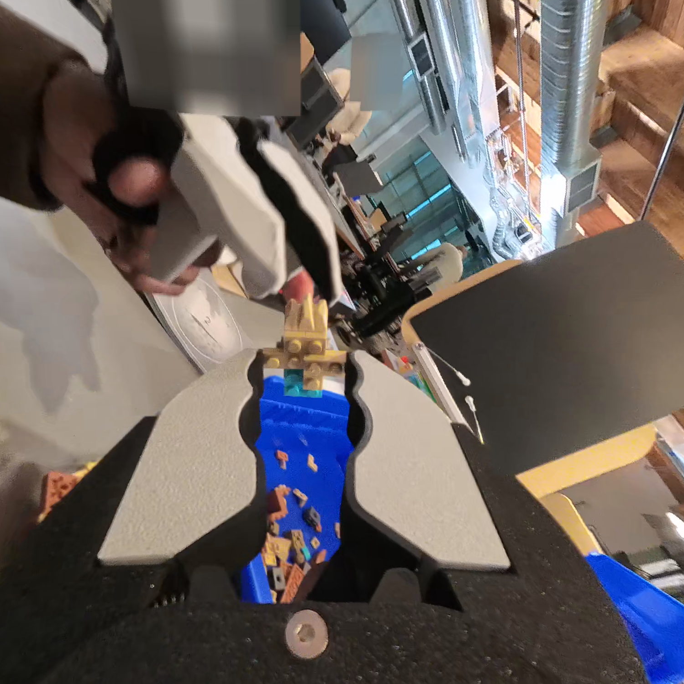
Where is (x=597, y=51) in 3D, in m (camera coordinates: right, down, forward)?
(1.808, -2.079, 3.097)

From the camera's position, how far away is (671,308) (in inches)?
24.26

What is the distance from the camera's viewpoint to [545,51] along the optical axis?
3246 millimetres

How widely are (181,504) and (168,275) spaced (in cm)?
10.9

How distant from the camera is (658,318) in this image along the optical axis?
0.608 meters

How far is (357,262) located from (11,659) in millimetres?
4532

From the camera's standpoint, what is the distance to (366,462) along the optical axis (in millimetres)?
81

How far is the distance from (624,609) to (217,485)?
0.363 m

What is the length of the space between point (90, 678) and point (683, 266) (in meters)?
0.847

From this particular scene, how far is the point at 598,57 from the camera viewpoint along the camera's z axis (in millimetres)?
3145

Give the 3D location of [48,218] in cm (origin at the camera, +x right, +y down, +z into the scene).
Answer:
(-24.5, -10.2, 29.3)

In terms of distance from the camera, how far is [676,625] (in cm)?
24.4

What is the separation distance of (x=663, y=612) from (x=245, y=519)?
0.348 m

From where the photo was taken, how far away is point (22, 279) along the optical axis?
0.790ft

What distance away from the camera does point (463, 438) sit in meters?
0.091

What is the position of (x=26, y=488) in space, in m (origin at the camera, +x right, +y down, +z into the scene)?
(-0.170, 0.078, 0.174)

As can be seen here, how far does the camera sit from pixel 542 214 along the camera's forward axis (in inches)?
200.63

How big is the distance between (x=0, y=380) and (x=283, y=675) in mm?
244
